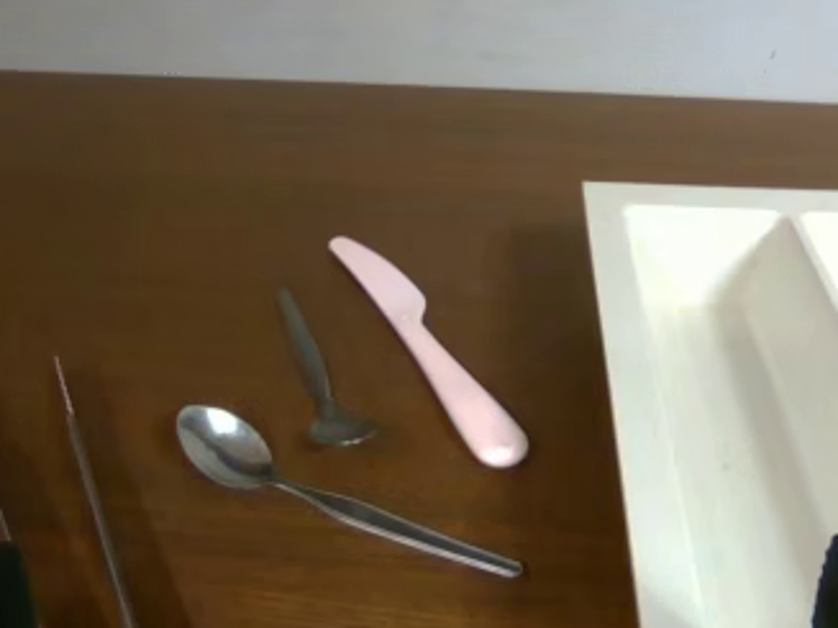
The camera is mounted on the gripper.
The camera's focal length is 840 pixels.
Operator: In a left-right mirrored copy of this photo, which side shows the thin metal utensil located at (78, 447), left or right?
A: left B: right
Robot: B
Operator: Tap the spoon located at (226, 449) on its left side, camera view. Does the spoon located at (226, 449) end up closer or farther, relative to the thin metal utensil located at (78, 447)?
A: farther B: closer
Robot: A
